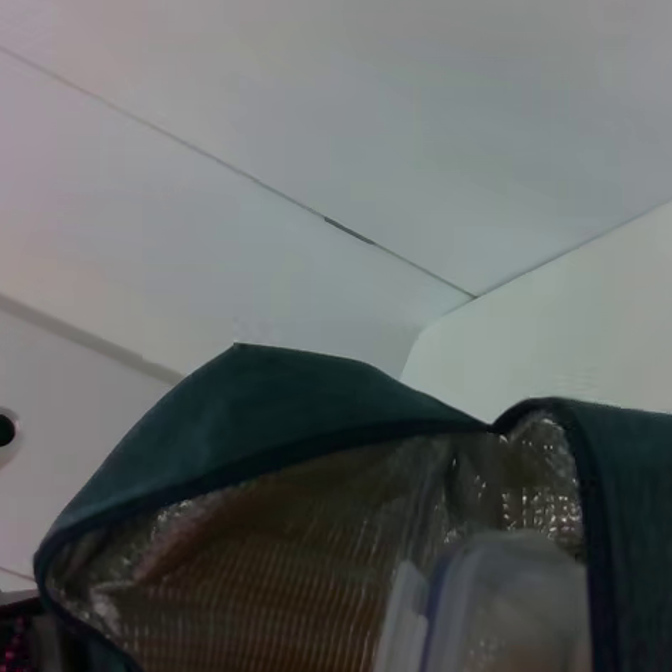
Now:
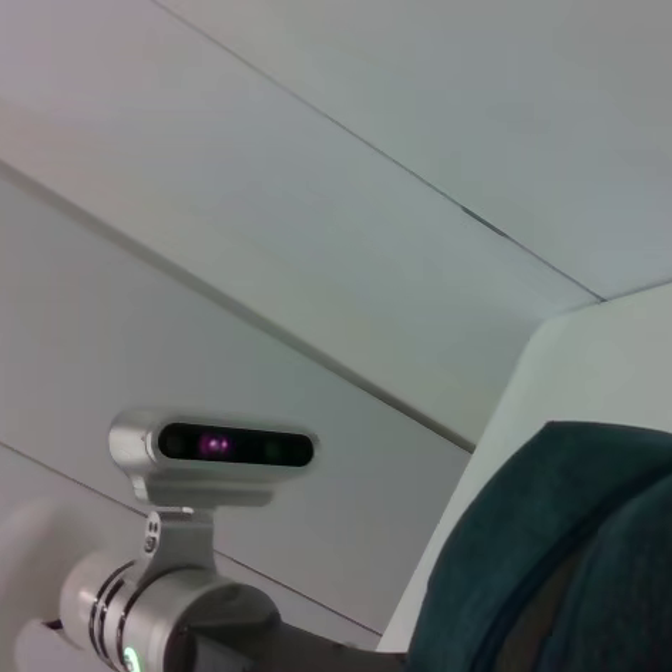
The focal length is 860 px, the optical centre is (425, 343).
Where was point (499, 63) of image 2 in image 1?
[318, 53]
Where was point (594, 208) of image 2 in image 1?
[444, 199]
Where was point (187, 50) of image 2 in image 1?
[3, 75]
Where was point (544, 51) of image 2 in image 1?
[360, 36]
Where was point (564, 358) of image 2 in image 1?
[443, 359]
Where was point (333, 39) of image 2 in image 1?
[148, 44]
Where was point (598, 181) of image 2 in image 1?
[442, 170]
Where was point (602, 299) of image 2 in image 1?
[474, 296]
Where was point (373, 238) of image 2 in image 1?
[236, 258]
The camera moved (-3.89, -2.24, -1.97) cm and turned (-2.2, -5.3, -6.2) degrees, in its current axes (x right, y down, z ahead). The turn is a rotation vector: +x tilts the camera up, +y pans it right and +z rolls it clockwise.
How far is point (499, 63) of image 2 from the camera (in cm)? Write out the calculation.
Same point in image 1: (318, 53)
Lens distortion: small
Corrected for the turn = (318, 53) rotated by (2.2, 5.3, 6.2) degrees = (431, 12)
Shift in x = 431 − 499 = -68 px
Pixels from centre = 431 − 425 = 6 px
Depth = (focal length × move right − pixels from centre × move ahead) / shift = (860 × (-3.89) − 6 × (-1.97)) / (-68) = (-3345.4 − (-11.82)) / (-68) = -3333.58 / (-68) = 49.0 cm
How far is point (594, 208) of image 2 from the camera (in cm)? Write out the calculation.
Same point in image 1: (444, 199)
Lens distortion: small
Corrected for the turn = (444, 199) rotated by (2.2, 5.3, 6.2) degrees = (542, 171)
Shift in x = 542 − 594 = -52 px
Pixels from centre = 542 − 425 = 117 px
Depth = (focal length × move right − pixels from centre × move ahead) / shift = (860 × (-3.89) − 117 × (-1.97)) / (-52) = (-3345.4 − (-230.49)) / (-52) = -3114.91 / (-52) = 59.9 cm
